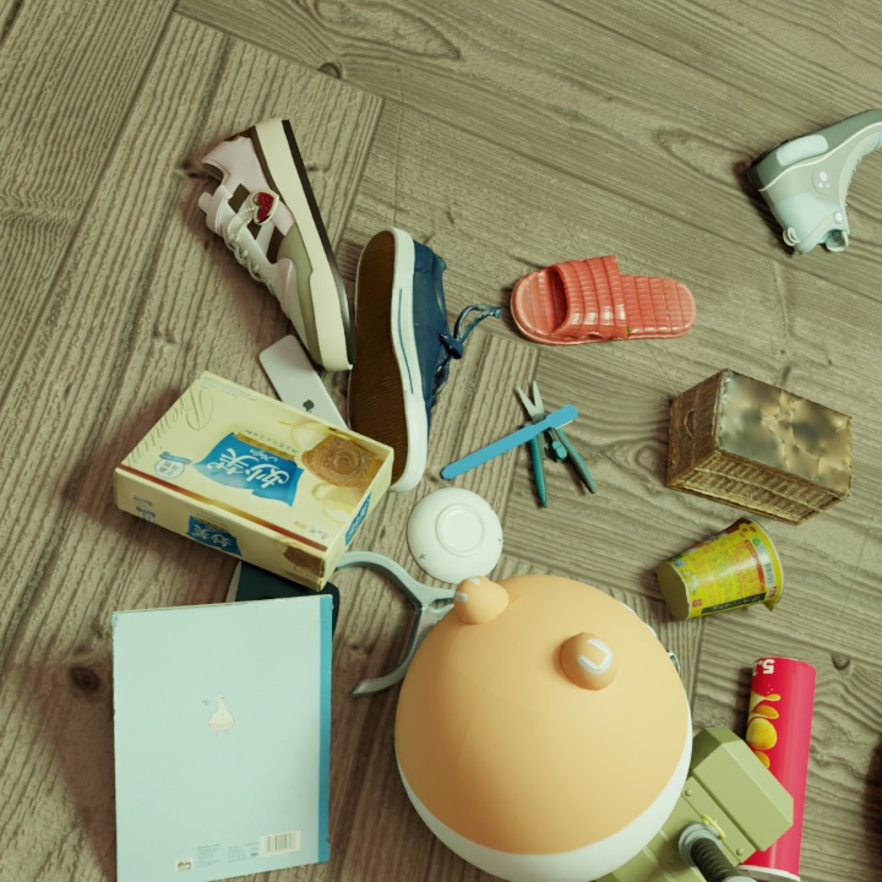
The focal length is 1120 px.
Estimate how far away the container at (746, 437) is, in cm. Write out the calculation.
Edges: (668, 417), (852, 471)
Actual size parallel to the image plane ≈ 22.0 cm
Size in the image = √((852 − 668)² + (471 − 417)²) = 192 px
Depth = focal length × actual size / size in the image = 1120 × 22.0 / 192 = 128.3 cm
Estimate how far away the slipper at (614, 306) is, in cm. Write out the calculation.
Edges: (509, 306), (693, 294)
Actual size parallel to the image plane ≈ 21.6 cm
Size in the image = √((693 − 509)² + (306 − 294)²) = 184 px
Depth = focal length × actual size / size in the image = 1120 × 21.6 / 184 = 131.5 cm
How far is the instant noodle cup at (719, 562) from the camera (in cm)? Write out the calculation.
Edges: (656, 573), (783, 573)
Actual size parallel to the image plane ≈ 13.8 cm
Size in the image = 783 − 656 = 127 px
Depth = focal length × actual size / size in the image = 1120 × 13.8 / 127 = 121.7 cm
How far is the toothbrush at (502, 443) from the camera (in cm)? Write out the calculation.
Edges: (440, 476), (576, 409)
Actual size parallel to the image plane ≈ 16.5 cm
Size in the image = √((576 − 440)² + (476 − 409)²) = 152 px
Depth = focal length × actual size / size in the image = 1120 × 16.5 / 152 = 121.6 cm
